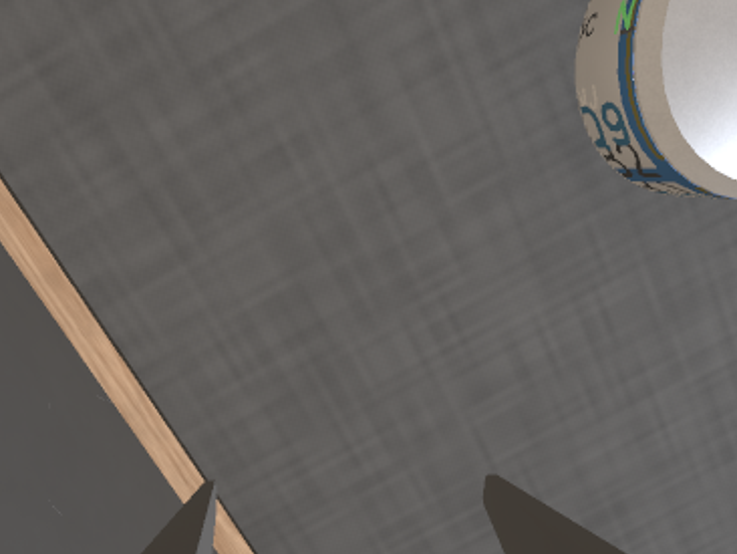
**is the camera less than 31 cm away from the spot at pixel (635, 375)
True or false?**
True.

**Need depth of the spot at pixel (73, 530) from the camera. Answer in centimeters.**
56.4 cm.

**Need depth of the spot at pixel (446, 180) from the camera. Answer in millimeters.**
183 mm.

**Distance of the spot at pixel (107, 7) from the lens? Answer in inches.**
6.0 in.

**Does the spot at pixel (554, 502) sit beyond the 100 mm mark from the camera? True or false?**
True.

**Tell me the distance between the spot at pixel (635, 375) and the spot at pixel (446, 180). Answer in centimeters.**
10.2 cm.

